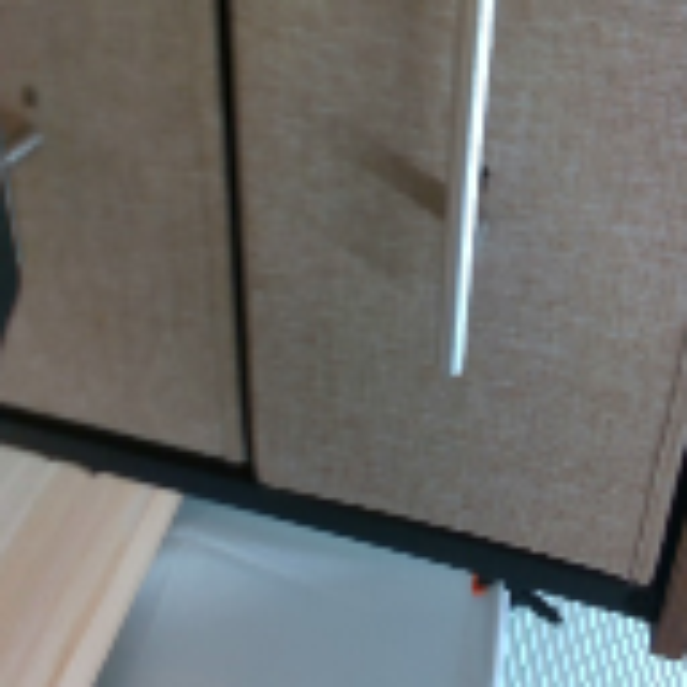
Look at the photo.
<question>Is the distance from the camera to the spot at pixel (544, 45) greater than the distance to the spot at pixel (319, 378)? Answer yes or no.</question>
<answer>no</answer>
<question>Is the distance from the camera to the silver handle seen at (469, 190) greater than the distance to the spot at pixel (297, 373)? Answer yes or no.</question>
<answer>no</answer>
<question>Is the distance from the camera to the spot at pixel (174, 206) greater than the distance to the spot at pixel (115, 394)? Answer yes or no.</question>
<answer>no</answer>
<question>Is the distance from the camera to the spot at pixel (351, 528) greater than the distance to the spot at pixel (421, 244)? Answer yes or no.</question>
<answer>yes</answer>
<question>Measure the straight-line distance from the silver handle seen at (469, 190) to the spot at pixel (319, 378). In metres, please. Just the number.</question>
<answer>0.107</answer>
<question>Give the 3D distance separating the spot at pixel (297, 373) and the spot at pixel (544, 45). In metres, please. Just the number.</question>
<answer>0.151</answer>
